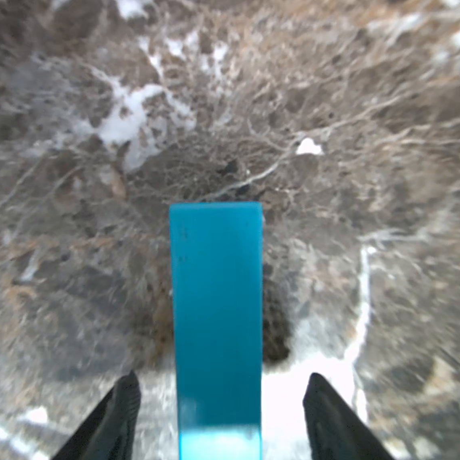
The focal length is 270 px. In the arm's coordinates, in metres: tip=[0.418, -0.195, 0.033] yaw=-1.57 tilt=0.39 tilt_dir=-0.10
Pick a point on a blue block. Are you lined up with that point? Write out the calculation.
Blue block: pixel (216, 311)
Going straight down, the gripper lands at: (216, 385)
Gap right in the picture ≈ 0.000 m
Gap up in the picture ≈ 0.027 m
Picture right, in the arm's axes = (cos(yaw), sin(yaw)) = (cos(-1.57), sin(-1.57)) = (0.001, -1.000)
Picture up, in the arm's axes = (-sin(yaw), cos(yaw)) = (1.000, 0.001)
Move = gap right * picture right + gap up * picture up = 0.000 * (0.001, -1.000) + 0.027 * (1.000, 0.001) = (0.027, 0.000) m
Target = tip + move = (0.418, -0.195) + (0.027, 0.000) = (0.445, -0.195) m
Distance to move = sqrt(0.027^2 + 0.000^2) = 0.027 m
Lined up (within 0.02 m)? 0.027 >= 0.02, so no
